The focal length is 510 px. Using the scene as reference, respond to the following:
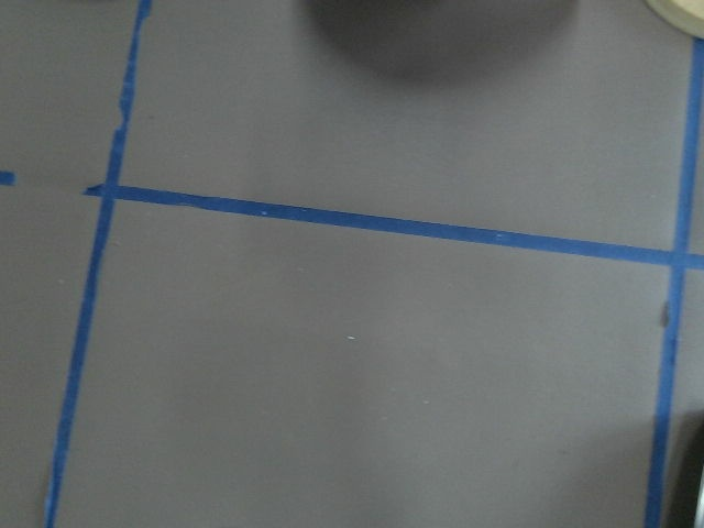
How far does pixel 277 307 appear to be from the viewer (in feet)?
1.165

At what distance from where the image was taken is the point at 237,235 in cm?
36.0

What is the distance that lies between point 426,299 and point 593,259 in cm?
11.9

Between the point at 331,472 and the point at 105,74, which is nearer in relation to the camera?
the point at 331,472

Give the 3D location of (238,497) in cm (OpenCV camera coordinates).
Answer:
(-7.8, 16.0, 34.6)

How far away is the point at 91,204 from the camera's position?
1.193 feet

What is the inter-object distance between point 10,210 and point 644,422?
0.466 m

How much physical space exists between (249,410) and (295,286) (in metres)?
0.091

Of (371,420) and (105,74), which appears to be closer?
(371,420)

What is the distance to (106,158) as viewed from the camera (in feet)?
1.200

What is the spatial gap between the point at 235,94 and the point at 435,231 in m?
0.174

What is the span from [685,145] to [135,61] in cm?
39.8

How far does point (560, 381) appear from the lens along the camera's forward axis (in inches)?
13.63

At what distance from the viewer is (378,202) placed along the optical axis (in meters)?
0.359

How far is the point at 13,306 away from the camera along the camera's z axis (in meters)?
0.360

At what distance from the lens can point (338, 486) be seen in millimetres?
345

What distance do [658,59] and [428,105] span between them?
0.548 ft

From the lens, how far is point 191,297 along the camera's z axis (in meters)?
0.357

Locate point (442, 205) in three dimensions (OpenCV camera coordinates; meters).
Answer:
(0.063, -0.040, 0.358)

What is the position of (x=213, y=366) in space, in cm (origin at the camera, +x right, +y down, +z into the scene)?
(-9.7, 7.3, 35.3)
